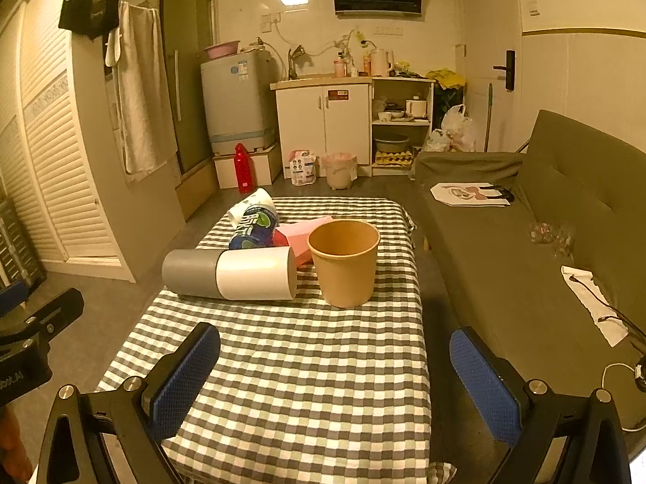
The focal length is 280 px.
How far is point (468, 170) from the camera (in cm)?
116.3
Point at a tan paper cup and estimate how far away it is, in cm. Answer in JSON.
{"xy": [342, 247], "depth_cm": 38.2}
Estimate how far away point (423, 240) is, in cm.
140.9
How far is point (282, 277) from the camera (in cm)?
33.3
